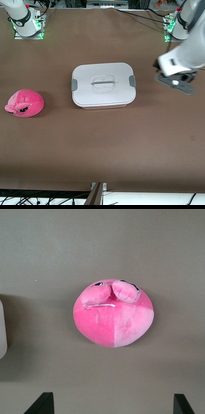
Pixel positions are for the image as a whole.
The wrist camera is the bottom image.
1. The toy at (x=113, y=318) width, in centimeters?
15.6 cm
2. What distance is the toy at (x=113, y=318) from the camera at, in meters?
0.405 m
